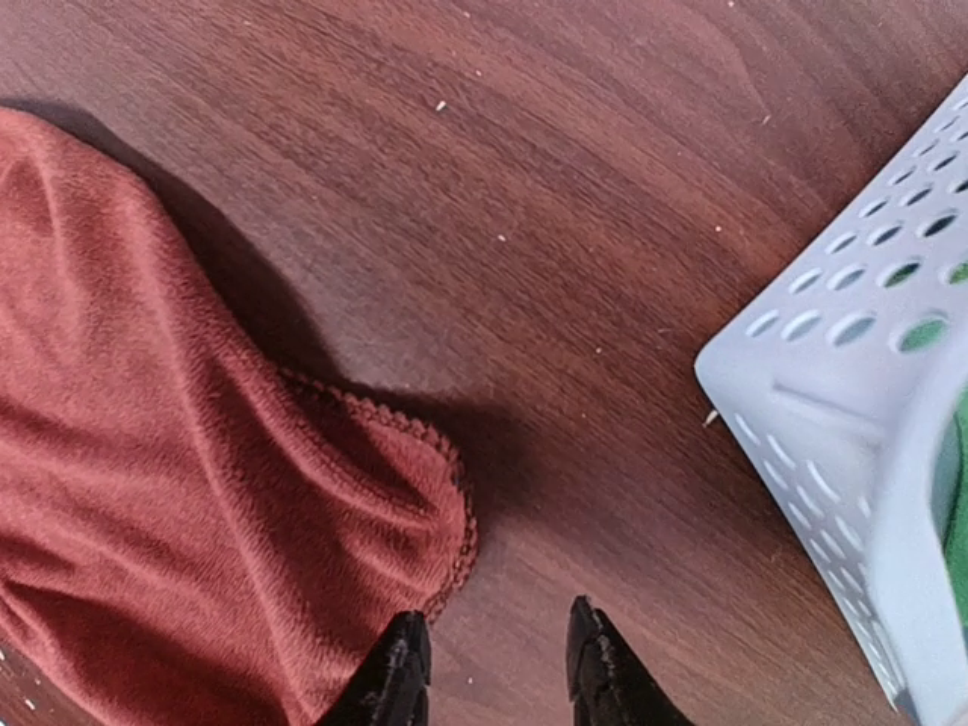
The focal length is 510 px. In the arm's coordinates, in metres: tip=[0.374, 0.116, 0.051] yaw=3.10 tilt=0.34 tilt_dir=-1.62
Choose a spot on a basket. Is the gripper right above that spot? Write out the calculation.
Basket: at (835, 378)
Where the gripper would land: (498, 550)
Offset right in the picture ≈ 0.049 m
Offset up in the picture ≈ 0.053 m
Picture right, in the arm's axes = (cos(yaw), sin(yaw)) = (cos(3.10), sin(3.10)) = (-0.999, 0.042)
Picture up, in the arm's axes = (-sin(yaw), cos(yaw)) = (-0.042, -0.999)
Move = offset right × picture right + offset up × picture up = 0.049 × (-0.999, 0.042) + 0.053 × (-0.042, -0.999) = (-0.051, -0.051) m
Target = tip + move = (0.374, 0.116) + (-0.051, -0.051) = (0.323, 0.065) m
Length of the move = √((-0.051)² + (-0.051)²) = 0.072 m
Lined up (within 0.02 m)? 0.072 ≥ 0.02, so no
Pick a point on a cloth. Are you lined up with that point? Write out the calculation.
Cloth: at (142, 530)
Where the gripper would land: (498, 550)
Offset right in the picture ≈ -0.114 m
Offset up in the picture ≈ -0.002 m
Picture right, in the arm's axes = (cos(yaw), sin(yaw)) = (cos(3.10), sin(3.10)) = (-0.999, 0.042)
Picture up, in the arm's axes = (-sin(yaw), cos(yaw)) = (-0.042, -0.999)
Move = offset right × picture right + offset up × picture up = -0.114 × (-0.999, 0.042) + (-0.002) × (-0.042, -0.999) = (0.114, -0.003) m
Target = tip + move = (0.374, 0.116) + (0.114, -0.003) = (0.488, 0.113) m
Length of the move = √(0.114² + (-0.003)²) = 0.114 m
Lined up (within 0.02 m)? 0.114 ≥ 0.02, so no
